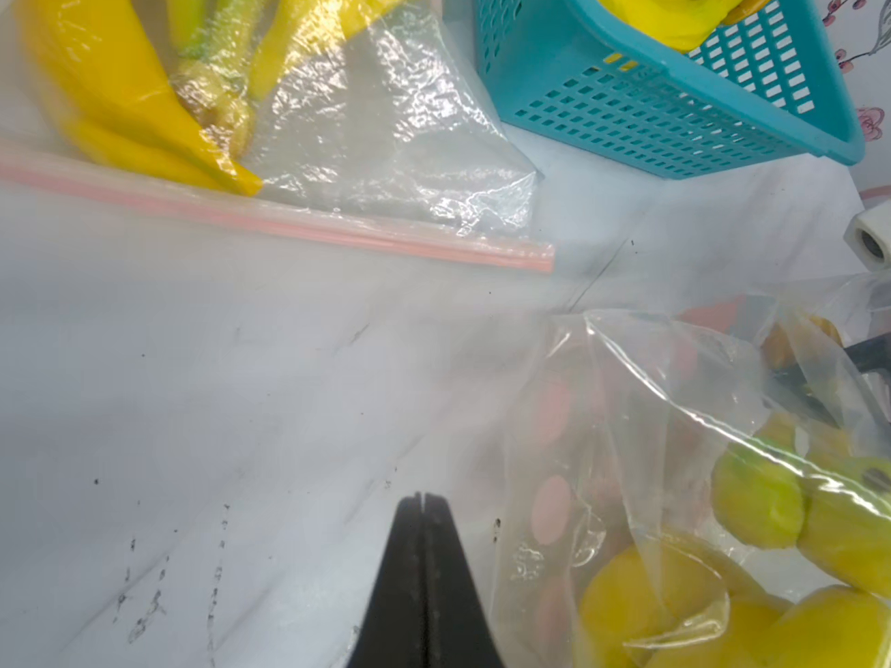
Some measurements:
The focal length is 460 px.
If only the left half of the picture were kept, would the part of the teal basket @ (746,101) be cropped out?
yes

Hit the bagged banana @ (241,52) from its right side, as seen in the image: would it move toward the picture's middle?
no

